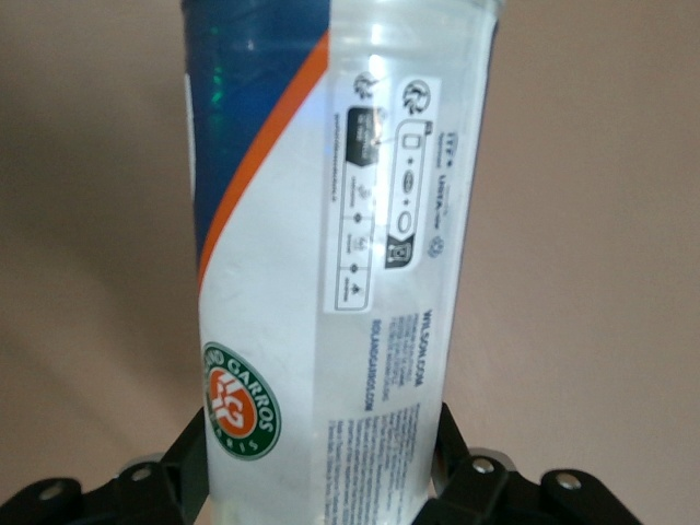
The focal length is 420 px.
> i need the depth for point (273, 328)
89 millimeters.
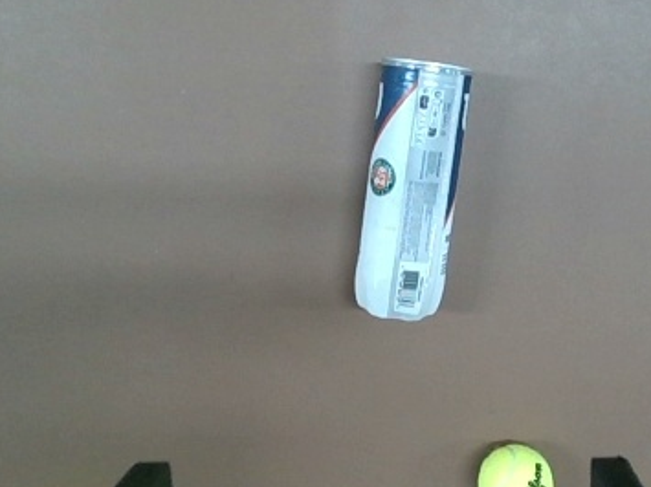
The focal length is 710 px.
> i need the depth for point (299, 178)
637 millimeters.
